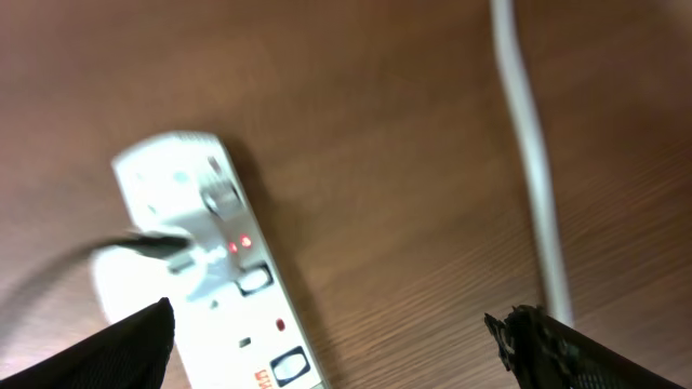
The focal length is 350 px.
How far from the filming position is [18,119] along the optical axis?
0.25 metres

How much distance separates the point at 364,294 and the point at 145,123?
0.20 metres

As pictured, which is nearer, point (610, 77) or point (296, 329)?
point (296, 329)

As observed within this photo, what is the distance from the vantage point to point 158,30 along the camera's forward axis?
27.1 centimetres

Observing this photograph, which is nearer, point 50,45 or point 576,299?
point 576,299

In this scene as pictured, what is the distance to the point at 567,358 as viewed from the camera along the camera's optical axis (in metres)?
0.07

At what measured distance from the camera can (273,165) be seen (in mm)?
249

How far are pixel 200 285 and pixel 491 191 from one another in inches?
7.79

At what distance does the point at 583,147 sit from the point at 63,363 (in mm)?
308

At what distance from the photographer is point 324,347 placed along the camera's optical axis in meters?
0.22

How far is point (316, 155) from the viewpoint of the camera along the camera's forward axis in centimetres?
25.2

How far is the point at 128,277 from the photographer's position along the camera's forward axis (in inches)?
6.98

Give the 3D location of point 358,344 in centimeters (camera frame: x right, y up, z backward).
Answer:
(1.0, -9.7, -22.5)

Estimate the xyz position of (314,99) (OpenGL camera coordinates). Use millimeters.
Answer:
(-21, 70, -261)

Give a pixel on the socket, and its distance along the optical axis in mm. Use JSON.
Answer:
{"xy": [233, 297], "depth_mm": 206}

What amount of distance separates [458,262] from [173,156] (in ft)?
0.66

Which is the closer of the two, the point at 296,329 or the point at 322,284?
the point at 296,329

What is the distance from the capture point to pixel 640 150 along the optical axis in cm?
25.9
